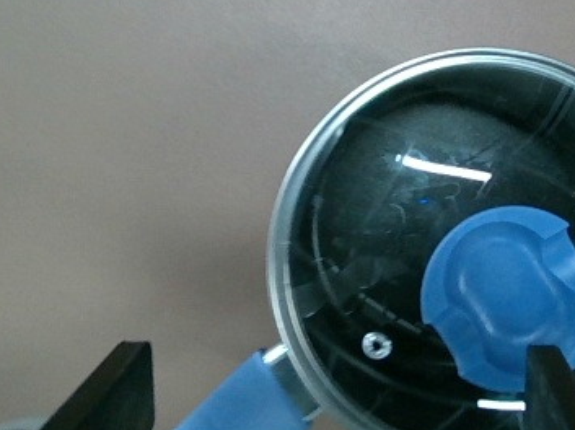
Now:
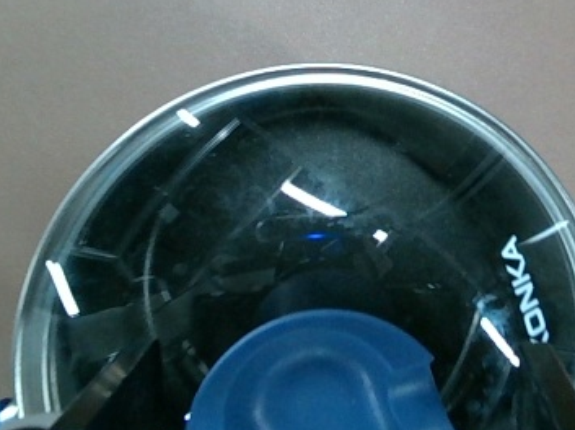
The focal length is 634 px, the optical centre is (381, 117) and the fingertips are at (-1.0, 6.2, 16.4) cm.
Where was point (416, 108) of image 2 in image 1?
[496, 70]
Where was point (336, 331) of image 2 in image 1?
[500, 222]
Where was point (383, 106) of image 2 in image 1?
[469, 77]
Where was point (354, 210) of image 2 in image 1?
[463, 163]
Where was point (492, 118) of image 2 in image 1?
[560, 60]
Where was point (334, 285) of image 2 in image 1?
[475, 209]
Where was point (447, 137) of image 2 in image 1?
[523, 87]
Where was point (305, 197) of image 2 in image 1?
[423, 165]
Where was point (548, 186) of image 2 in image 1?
out of view
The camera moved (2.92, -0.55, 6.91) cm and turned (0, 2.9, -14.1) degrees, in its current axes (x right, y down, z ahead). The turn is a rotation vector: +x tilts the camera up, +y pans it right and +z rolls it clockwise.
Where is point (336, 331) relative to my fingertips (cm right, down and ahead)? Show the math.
Same point in image 1: (500, 222)
Lens distortion: small
Corrected for the turn = (500, 222) rotated by (0, -2.9, 14.1) degrees = (439, 243)
Shift in x = 439 - 336 = 103 px
Pixels from centre = 439 - 381 = 58 px
Depth = (focal length * move right - pixels from centre * move ahead) / shift = (634 * 2.92 - 58 * 6.91) / 103 = (1851.28 - 400.78) / 103 = 1450.5 / 103 = 14.1 cm
Right of the camera = (x - centre x) * depth / focal length = (336 - 381) * 14.1 / 634 = -1.0 cm
Down from the camera = (y - centre y) * depth / focal length = (331 - 117) * 14.1 / 634 = 4.8 cm
Offset = (right, down, depth) - fingertips = (-1.0, 4.8, 14.1) - (-1.0, 6.2, 16.4) = (0.0, -1.4, -2.3) cm
Would closing now pinch that exact spot? maybe
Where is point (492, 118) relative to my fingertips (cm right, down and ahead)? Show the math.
Same point in image 1: (560, 60)
Lens distortion: small
Corrected for the turn = (560, 60) rotated by (0, -2.9, 14.1) degrees = (534, 102)
Shift in x = 534 - 492 = 42 px
Pixels from centre = 534 - 381 = 153 px
Depth = (focal length * move right - pixels from centre * move ahead) / shift = (634 * 2.92 - 153 * 6.91) / 42 = (1851.28 - 1057.23) / 42 = 794.05 / 42 = 18.9 cm
Right of the camera = (x - centre x) * depth / focal length = (492 - 381) * 18.9 / 634 = 3.3 cm
Down from the camera = (y - centre y) * depth / focal length = (118 - 117) * 18.9 / 634 = 0.0 cm
Offset = (right, down, depth) - fingertips = (3.3, 0.0, 18.9) - (-1.0, 6.2, 16.4) = (4.3, -6.2, 2.5) cm
Would closing now pinch that exact spot? no
